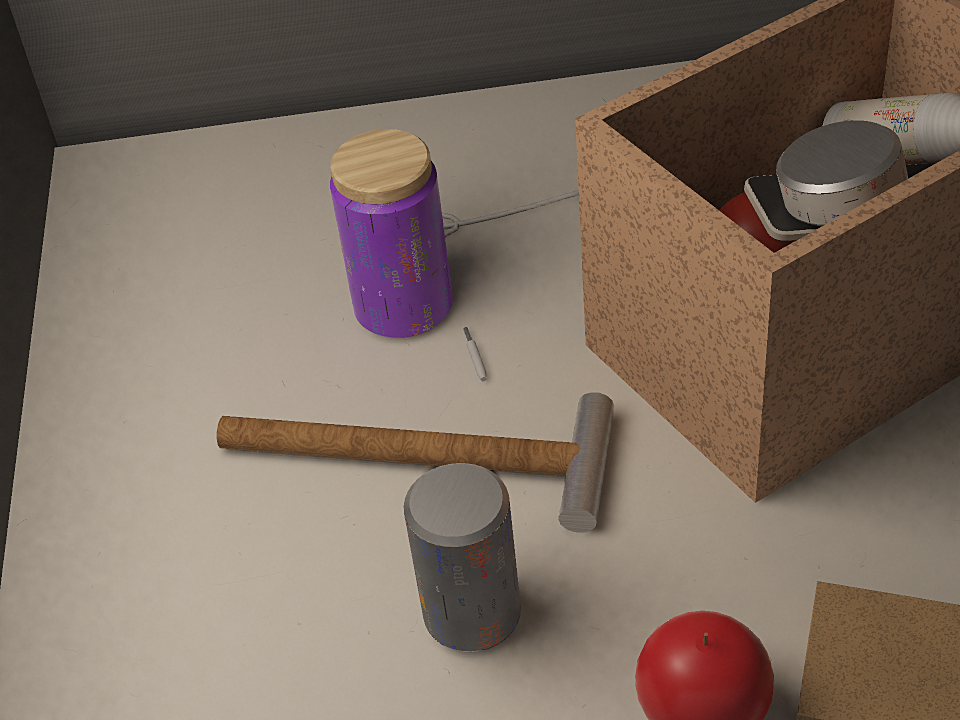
[request] Which lies at a shorter distance from the camera: the plug seen at (475, 356) or the can seen at (463, 556)?
[reply] the can
[request] what depth is the spot at (818, 601) at
[centimetres] Write numbers in words.
[reply] one hundred one centimetres
[request] Is the jar seen at (391, 232) nearer than 300 centimetres to the camera or not? Write 1 for yes and 0 for no.
[reply] 1
[request] Work out how far the hammer seen at (452, 448) is from the jar seen at (391, 232). [centimetres] Write numbers in words.
[reply] seventeen centimetres
